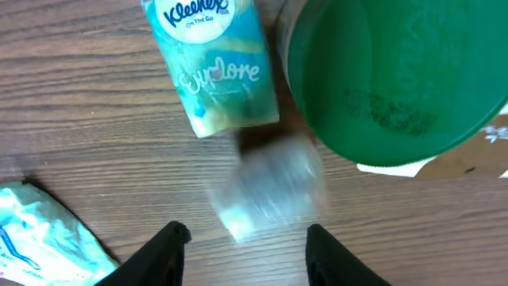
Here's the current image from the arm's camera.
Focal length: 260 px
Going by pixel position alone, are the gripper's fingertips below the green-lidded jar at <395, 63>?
Yes

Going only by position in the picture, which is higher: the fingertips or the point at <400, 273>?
The fingertips

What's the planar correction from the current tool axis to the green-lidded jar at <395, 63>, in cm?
Right by 4.2 cm and up by 6.1 cm

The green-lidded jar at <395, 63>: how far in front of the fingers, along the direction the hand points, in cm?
0.5 cm

